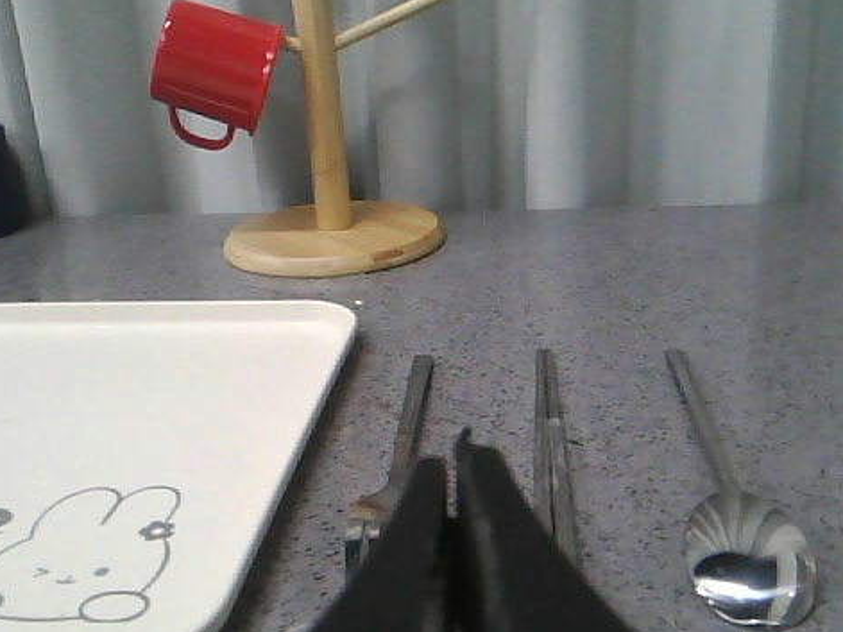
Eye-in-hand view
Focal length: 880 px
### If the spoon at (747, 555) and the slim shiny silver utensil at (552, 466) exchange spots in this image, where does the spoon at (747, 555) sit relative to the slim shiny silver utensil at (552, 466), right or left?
left

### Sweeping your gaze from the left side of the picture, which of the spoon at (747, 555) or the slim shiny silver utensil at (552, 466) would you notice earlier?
the slim shiny silver utensil

